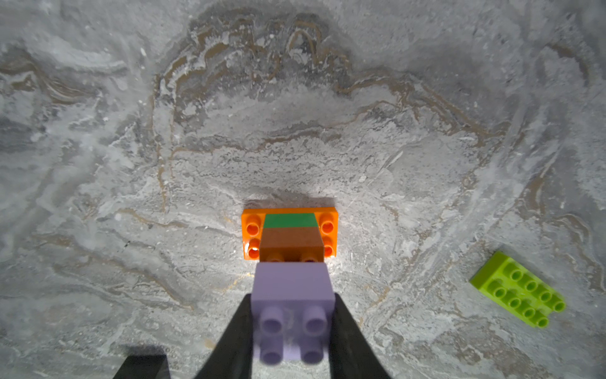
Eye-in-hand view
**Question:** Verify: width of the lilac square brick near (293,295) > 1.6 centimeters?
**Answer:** yes

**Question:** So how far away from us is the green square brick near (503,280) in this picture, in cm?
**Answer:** Roughly 15.7 centimeters from the viewpoint.

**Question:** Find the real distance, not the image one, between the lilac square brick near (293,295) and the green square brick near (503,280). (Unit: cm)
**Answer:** Straight line: 17.6 centimeters.

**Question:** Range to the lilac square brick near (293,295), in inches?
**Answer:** Roughly 3.1 inches from the viewpoint.

